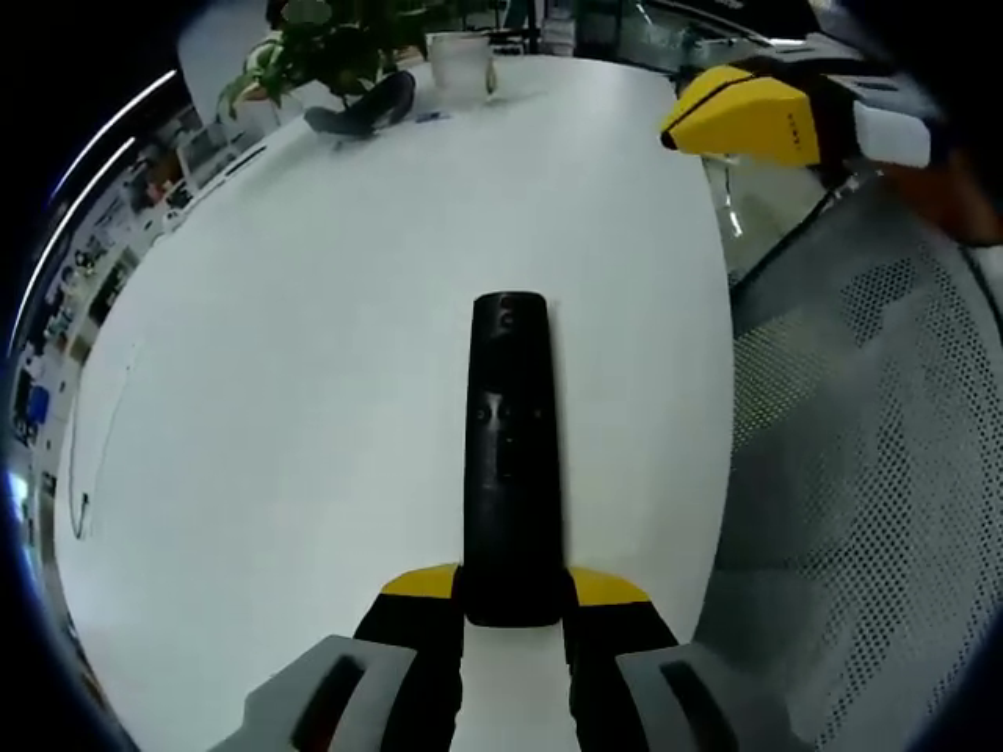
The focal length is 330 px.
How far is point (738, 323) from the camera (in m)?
0.176
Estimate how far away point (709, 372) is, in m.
0.164
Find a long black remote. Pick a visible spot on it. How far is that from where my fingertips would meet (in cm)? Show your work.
Where the fingertips would meet: pixel (512, 530), depth ~ 12.4 cm
Long black remote: pixel (513, 578), depth ~ 10.6 cm
Ahead = object depth - fingertip depth = 10.6 - 12.4 = -1.8 cm
Right of the fingertips ~ 0.0 cm
Down from the fingertips ~ 1.2 cm
Distance = sqrt(ahead**2 + right**2 + down**2) = sqrt((-1.8)**2 + 0.0**2 + 1.2**2) = 2.2 cm
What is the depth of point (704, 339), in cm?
17.3
